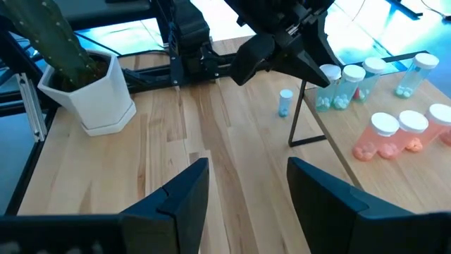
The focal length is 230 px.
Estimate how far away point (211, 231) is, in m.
0.370
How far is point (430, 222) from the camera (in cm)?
3.9
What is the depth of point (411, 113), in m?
0.238
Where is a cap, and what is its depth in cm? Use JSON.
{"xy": [414, 123], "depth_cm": 23.1}
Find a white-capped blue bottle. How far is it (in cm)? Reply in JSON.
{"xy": [426, 61], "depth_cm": 29.4}
